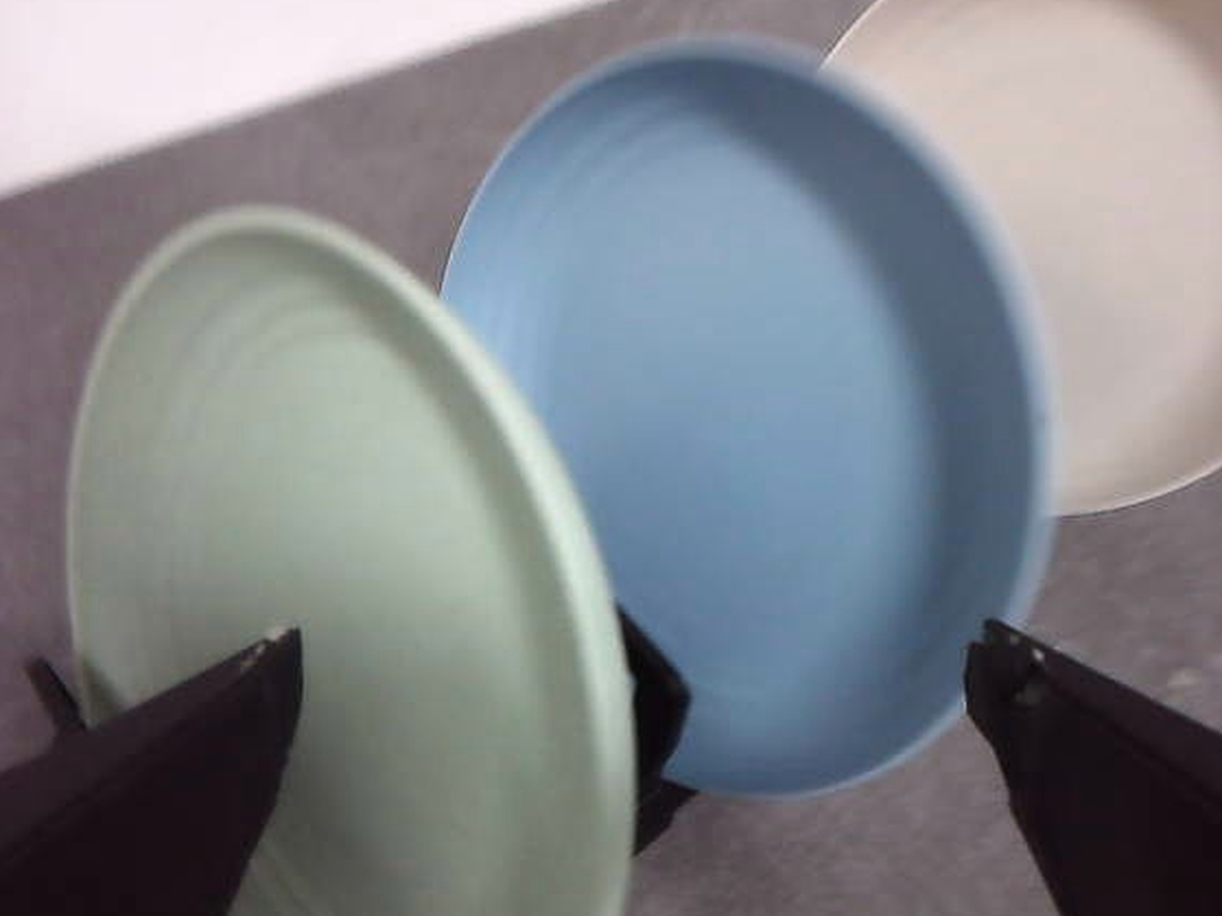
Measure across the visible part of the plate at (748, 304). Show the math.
True span ≈ 19.2 cm
Edges: (625, 59), (938, 728)
Apparent span = √((938 − 625)² + (728 − 59)²) = 739 px
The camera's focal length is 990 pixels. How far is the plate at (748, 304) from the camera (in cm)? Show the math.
Depth = focal length × true span / apparent span = 990 × 19.2 / 739 = 25.7 cm
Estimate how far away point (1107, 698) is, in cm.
10.8
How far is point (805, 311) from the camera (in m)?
0.269
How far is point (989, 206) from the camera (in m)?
0.371
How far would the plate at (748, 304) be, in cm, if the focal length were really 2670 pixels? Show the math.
Depth = focal length × true span / apparent span = 2670 × 19.2 / 739 = 69.4 cm
